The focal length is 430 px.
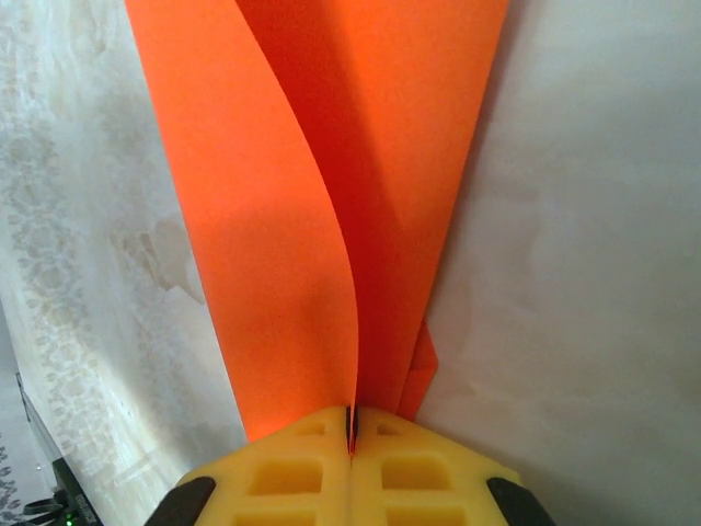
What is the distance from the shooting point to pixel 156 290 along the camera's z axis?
0.539ft

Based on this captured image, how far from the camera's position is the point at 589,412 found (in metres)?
0.061

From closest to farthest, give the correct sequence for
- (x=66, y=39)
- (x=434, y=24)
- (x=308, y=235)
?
(x=434, y=24) → (x=308, y=235) → (x=66, y=39)

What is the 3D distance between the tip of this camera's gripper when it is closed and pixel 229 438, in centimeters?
7.3

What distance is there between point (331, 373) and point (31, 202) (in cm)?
29.3

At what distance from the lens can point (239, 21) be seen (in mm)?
83

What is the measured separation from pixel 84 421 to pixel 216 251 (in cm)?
30.3

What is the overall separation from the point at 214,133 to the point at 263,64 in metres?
0.021

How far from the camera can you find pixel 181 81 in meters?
0.098

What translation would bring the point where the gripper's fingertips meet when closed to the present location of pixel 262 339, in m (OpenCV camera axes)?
(-0.022, -0.018, 0.010)

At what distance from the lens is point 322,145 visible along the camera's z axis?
80 mm

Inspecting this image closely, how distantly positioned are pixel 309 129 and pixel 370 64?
1.7cm

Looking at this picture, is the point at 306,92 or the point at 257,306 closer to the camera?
the point at 306,92

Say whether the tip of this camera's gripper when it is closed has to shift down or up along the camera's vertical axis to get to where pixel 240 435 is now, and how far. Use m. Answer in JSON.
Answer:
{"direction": "down", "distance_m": 0.020}

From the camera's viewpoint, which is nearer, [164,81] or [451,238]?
[451,238]

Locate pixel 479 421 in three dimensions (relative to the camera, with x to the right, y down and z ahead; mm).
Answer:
(22, 27, 74)

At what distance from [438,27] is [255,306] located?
6.9 cm

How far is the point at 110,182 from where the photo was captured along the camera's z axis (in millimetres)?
173

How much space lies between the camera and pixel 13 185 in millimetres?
315

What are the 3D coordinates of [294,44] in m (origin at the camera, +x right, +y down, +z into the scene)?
(-0.010, -0.040, 0.078)

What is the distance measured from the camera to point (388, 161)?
72mm

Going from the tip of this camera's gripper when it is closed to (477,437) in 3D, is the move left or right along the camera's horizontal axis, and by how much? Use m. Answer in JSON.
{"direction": "right", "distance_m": 0.022}

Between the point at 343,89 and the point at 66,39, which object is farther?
the point at 66,39

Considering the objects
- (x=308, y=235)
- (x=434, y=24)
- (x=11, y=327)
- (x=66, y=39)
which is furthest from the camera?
(x=11, y=327)

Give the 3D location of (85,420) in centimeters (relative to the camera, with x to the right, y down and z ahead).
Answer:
(-20.0, 11.5, 32.1)

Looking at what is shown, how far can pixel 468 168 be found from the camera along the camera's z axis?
0.214 feet

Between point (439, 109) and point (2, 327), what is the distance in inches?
27.77
